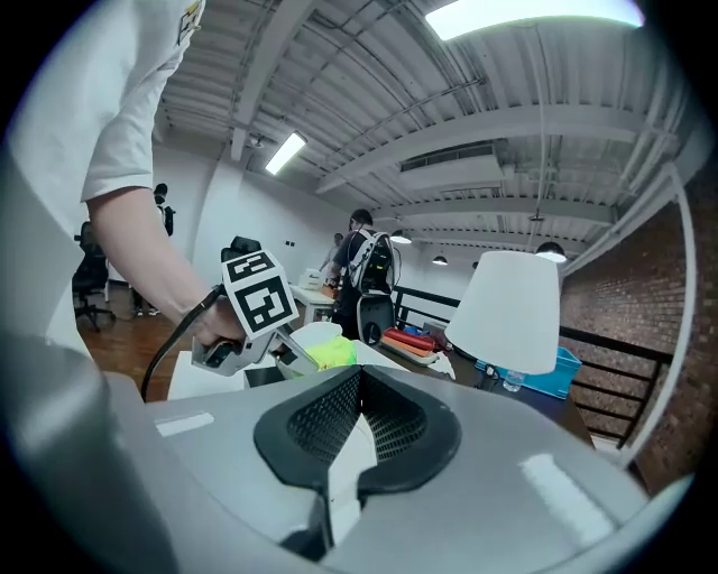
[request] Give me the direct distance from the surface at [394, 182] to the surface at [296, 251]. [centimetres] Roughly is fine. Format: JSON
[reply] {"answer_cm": 263}
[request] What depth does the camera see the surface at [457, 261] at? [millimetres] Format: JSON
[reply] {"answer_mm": 4993}
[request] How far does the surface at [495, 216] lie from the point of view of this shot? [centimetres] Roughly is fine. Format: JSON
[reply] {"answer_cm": 315}
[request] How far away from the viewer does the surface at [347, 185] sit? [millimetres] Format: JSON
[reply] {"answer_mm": 3633}
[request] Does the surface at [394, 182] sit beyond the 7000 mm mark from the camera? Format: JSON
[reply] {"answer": false}
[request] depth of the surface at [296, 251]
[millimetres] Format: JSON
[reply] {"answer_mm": 3748}
